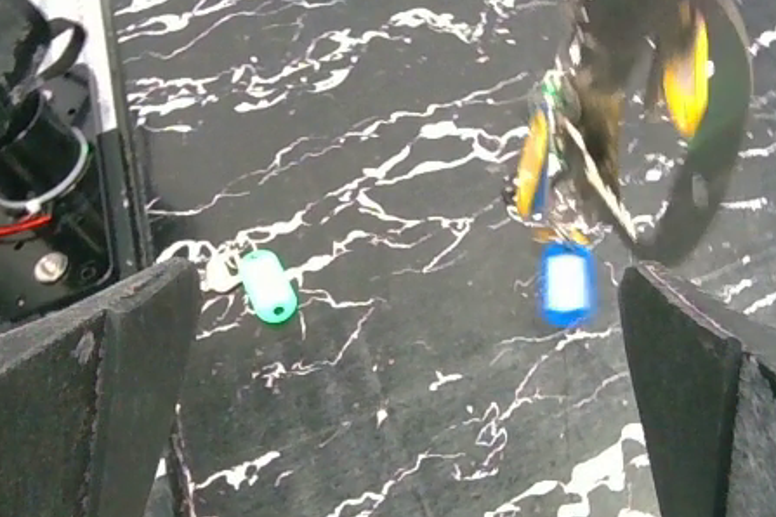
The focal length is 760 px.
Which way would you flick the blue tag near (570, 292), right or left from the camera's view, to shrink its gap to the green tag near (263, 273)?
=> left
Facing the camera, which way do I nudge the blue tag near (570, 292) so it gets nearer the green tag near (263, 273), my right or left?
=> right
